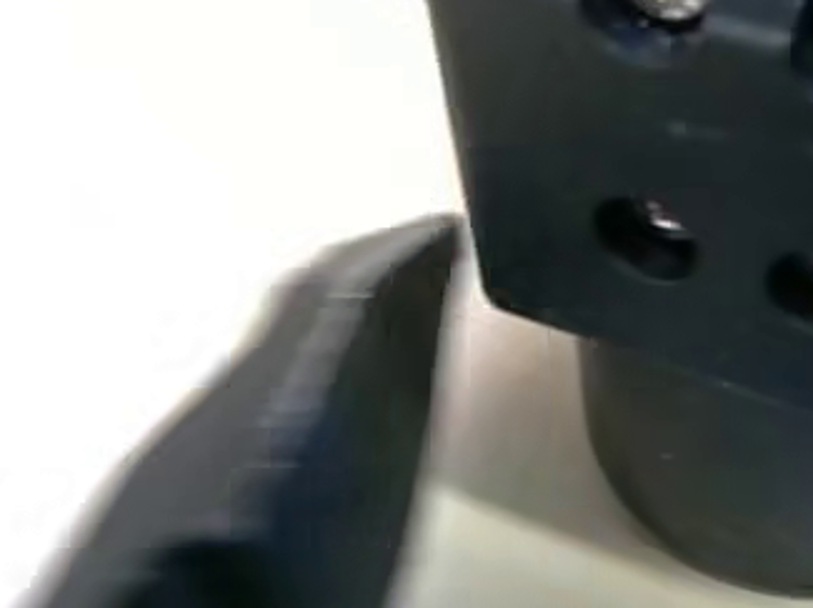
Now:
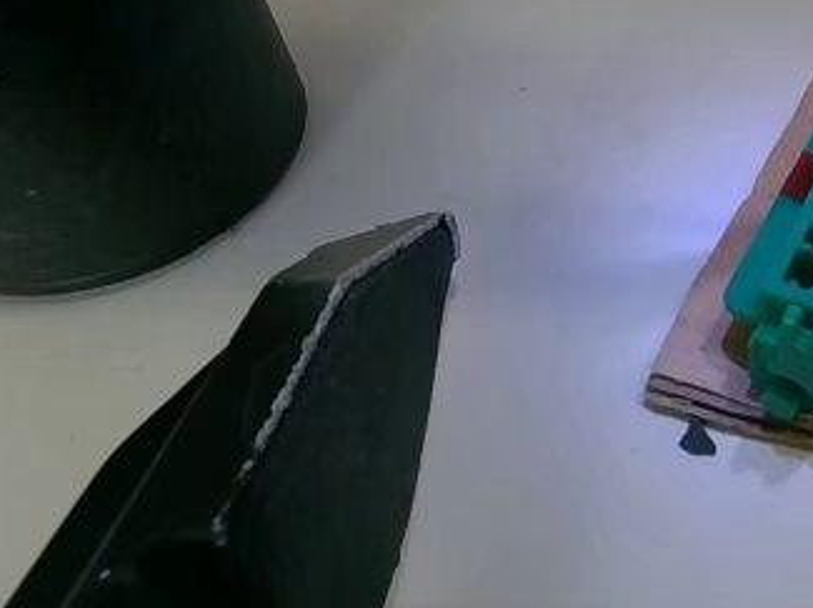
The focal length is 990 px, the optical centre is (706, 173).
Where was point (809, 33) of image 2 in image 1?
out of view
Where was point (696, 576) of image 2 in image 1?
out of view
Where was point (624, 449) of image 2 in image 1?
out of view
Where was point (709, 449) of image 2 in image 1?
out of view
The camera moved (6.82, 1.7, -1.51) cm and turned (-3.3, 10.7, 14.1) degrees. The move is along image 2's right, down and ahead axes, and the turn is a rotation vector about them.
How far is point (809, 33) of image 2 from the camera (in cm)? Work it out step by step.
In image 1: out of view, so can't triangulate
Depth: about 13.1 cm
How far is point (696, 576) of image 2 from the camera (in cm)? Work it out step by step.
In image 1: out of view, so can't triangulate
Depth: about 8.3 cm
